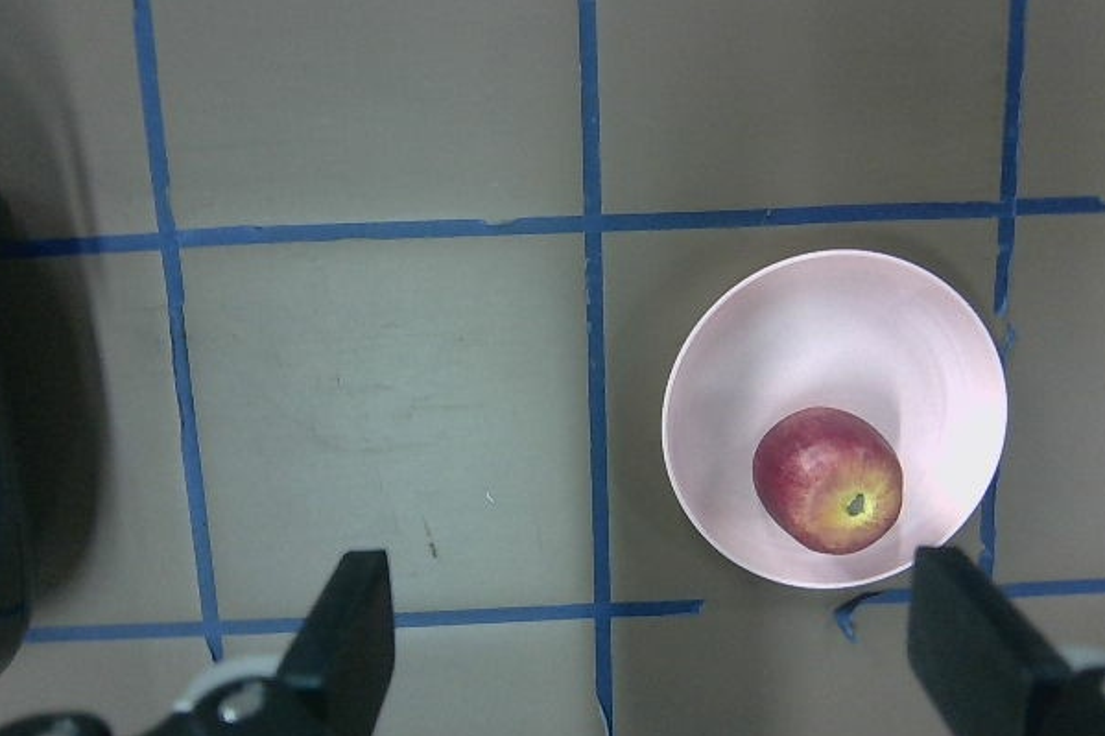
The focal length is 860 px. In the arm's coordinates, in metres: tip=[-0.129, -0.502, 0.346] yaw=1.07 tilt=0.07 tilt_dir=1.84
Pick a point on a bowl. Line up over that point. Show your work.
Bowl: pixel (856, 331)
Where the gripper would land: (589, 334)
Gap right in the image ≈ 0.155 m
Gap up in the image ≈ 0.000 m
Image right, in the arm's axes = (cos(yaw), sin(yaw)) = (cos(1.07), sin(1.07)) = (0.480, 0.877)
Image up, in the arm's axes = (-sin(yaw), cos(yaw)) = (-0.877, 0.480)
Move = gap right × image right + gap up × image up = 0.155 × (0.480, 0.877) + 0.000 × (-0.877, 0.480) = (0.074, 0.136) m
Goal = tip + move = (-0.129, -0.502) + (0.074, 0.136) = (-0.055, -0.366) m
Distance to move = √(0.074² + 0.136²) = 0.155 m
Lined up to begin with (within 0.02 m)? 0.155 ≥ 0.02, so no
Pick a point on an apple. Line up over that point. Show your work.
Apple: pixel (827, 478)
Where the gripper would land: (589, 334)
Gap right in the image ≈ 0.120 m
Gap up in the image ≈ -0.069 m
Image right, in the arm's axes = (cos(yaw), sin(yaw)) = (cos(1.07), sin(1.07)) = (0.480, 0.877)
Image up, in the arm's axes = (-sin(yaw), cos(yaw)) = (-0.877, 0.480)
Move = gap right × image right + gap up × image up = 0.120 × (0.480, 0.877) + (-0.069) × (-0.877, 0.480) = (0.118, 0.072) m
Goal = tip + move = (-0.129, -0.502) + (0.118, 0.072) = (-0.011, -0.430) m
Distance to move = √(0.118² + 0.072²) = 0.138 m
Lined up to begin with (within 0.02 m)? 0.138 ≥ 0.02, so no
